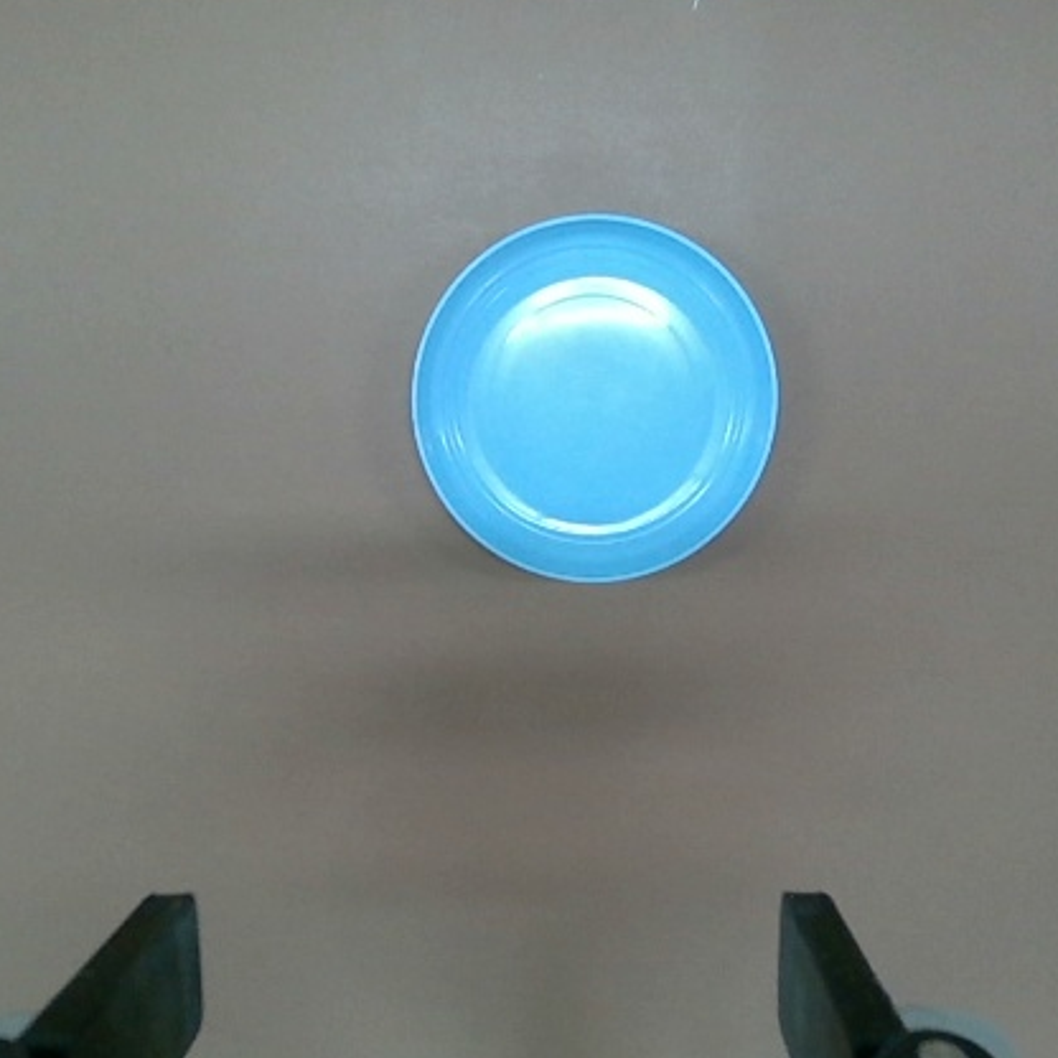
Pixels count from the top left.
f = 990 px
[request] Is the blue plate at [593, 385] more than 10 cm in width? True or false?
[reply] True
